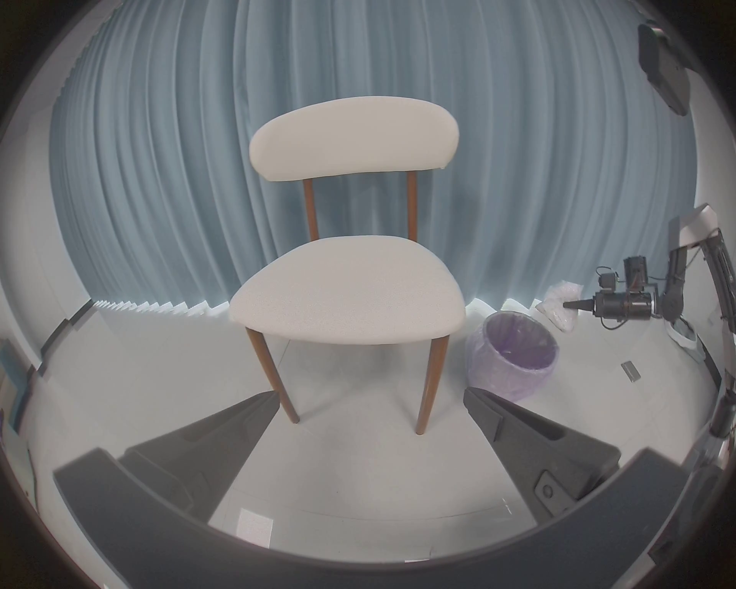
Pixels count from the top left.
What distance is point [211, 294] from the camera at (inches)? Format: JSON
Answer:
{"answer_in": 36.5}
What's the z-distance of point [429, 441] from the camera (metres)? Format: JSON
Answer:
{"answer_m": 0.466}
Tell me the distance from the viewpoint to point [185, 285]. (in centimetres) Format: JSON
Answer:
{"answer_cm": 87.8}
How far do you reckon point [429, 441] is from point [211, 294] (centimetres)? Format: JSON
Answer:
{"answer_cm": 121.5}
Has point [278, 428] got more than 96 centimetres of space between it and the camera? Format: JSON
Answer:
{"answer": false}
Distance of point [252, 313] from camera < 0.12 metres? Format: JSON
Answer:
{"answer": false}
